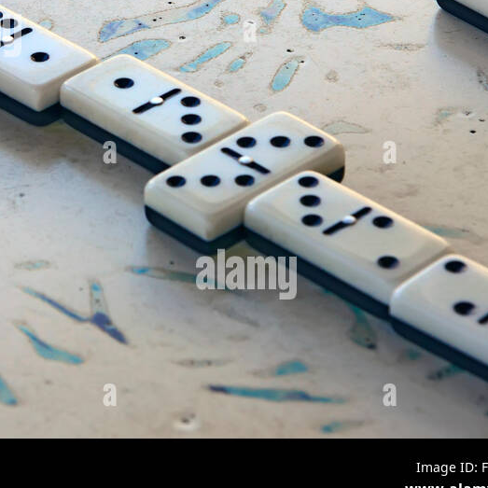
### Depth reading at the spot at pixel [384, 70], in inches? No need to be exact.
around 27 inches

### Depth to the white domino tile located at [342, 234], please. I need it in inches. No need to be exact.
around 24 inches

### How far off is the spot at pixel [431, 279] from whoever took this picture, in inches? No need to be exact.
around 23 inches

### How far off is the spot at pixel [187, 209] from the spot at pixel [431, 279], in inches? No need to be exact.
around 3 inches

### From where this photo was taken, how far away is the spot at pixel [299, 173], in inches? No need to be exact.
around 25 inches

